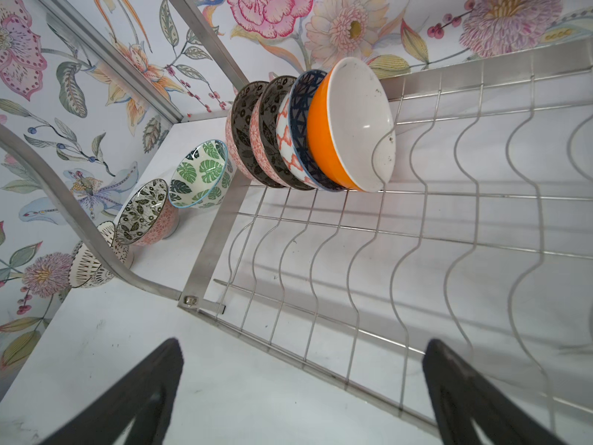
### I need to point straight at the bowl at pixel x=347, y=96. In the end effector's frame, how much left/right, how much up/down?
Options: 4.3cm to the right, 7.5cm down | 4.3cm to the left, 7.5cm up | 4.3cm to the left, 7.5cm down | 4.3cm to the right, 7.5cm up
4.3cm to the right, 7.5cm up

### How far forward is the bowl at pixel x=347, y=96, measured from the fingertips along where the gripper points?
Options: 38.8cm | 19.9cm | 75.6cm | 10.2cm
19.9cm

